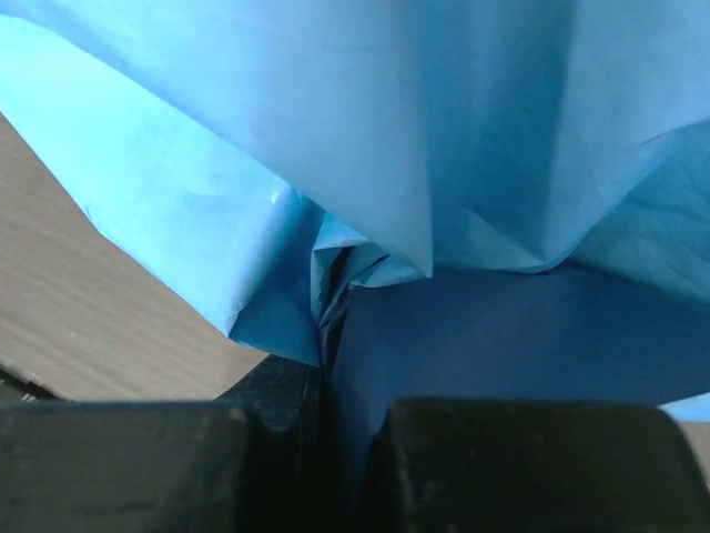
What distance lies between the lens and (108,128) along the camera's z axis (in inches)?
3.59

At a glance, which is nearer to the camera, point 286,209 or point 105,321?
point 286,209

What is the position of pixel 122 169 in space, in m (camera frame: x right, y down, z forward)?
(-0.045, -0.019, 0.091)

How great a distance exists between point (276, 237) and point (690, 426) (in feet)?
0.850

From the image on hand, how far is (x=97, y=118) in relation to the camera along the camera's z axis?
0.091 meters

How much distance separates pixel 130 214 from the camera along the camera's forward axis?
91mm

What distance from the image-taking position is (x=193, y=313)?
0.302m

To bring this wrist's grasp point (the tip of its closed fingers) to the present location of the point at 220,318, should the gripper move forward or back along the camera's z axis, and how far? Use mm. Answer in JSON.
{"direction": "back", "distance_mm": 63}

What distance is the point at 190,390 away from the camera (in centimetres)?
31.0

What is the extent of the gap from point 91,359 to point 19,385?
7.1cm

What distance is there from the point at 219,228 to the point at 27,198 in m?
0.307

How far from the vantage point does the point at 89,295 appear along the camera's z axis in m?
0.318

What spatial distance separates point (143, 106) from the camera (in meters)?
0.089

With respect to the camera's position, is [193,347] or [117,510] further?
[193,347]

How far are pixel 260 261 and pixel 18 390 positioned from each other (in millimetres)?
357

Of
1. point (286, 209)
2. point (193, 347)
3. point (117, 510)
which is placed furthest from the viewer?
point (193, 347)

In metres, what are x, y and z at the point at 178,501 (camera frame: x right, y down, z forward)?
(-0.011, 0.015, 0.030)

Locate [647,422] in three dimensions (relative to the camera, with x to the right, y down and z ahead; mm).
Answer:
(21, 11, 35)

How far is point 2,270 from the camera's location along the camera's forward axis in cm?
33.2

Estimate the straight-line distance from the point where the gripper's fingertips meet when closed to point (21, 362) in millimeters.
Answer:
308

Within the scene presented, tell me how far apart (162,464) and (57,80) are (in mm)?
89

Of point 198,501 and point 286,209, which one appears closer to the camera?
point 198,501

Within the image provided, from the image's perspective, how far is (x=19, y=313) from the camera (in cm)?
33.4

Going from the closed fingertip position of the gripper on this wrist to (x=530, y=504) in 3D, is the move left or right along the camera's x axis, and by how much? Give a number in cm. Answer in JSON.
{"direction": "right", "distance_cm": 1.6}

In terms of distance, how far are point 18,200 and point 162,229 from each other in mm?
303

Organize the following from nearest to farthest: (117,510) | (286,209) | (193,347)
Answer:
(117,510)
(286,209)
(193,347)

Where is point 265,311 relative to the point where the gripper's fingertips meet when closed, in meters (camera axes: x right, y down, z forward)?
(-0.012, -0.009, -0.058)
